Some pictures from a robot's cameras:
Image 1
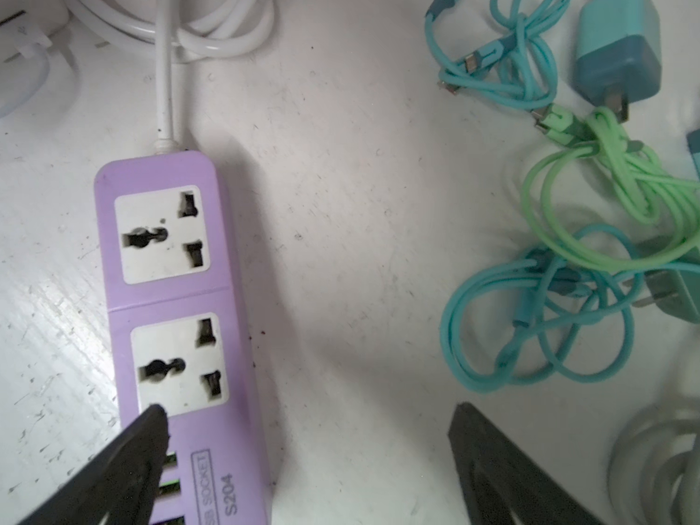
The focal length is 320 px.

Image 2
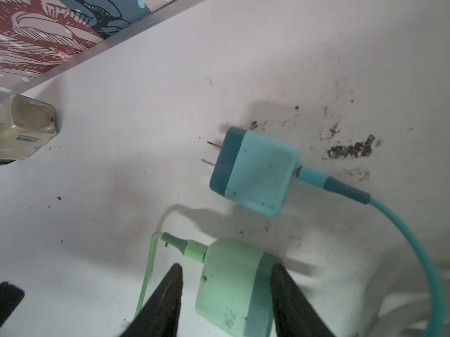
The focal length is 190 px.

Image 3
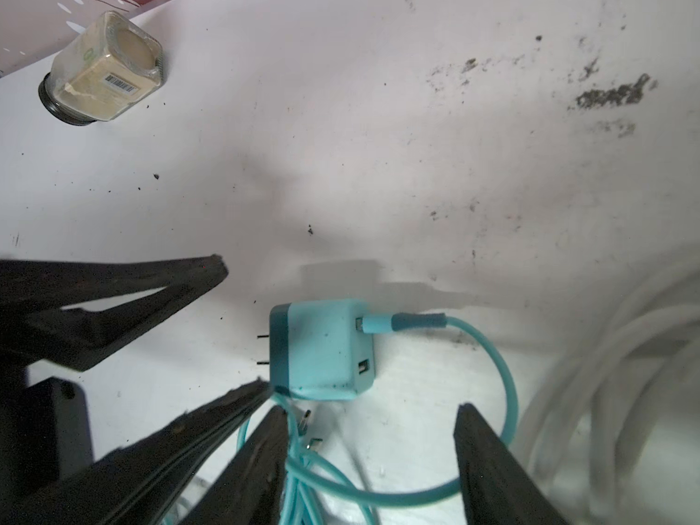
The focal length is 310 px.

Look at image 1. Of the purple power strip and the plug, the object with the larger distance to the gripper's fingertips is the plug.
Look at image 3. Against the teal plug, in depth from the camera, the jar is farther.
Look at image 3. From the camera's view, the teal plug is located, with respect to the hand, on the left.
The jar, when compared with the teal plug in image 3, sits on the left.
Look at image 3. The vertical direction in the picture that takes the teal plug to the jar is up.
